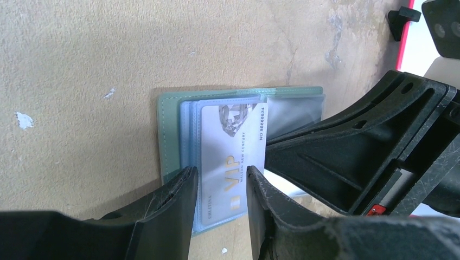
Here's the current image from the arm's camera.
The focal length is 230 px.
Prompt: How far away is the pale VIP card @ (230,157) from the hand's fingertips? I need it in millimetres. A rough figure will do.
Response: 17 mm

Prompt: How far does the hand have to reach forward to get level with the card holder @ (169,136)? I need it in millimetres. A rough figure will do.
Response: 13 mm

Prompt: How far to the side of the end effector does the card holder @ (169,136) lie?
A) right: 31 mm B) left: 31 mm
Response: B

